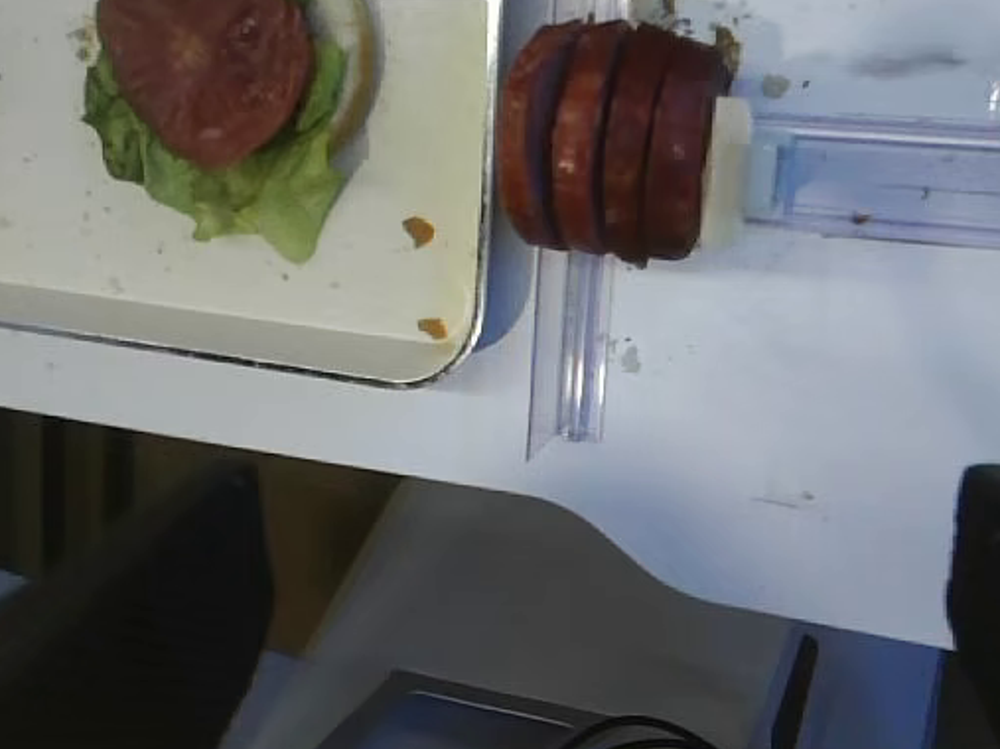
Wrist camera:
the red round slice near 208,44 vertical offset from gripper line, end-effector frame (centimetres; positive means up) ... 2.9
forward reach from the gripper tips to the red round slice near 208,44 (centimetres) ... 21.0
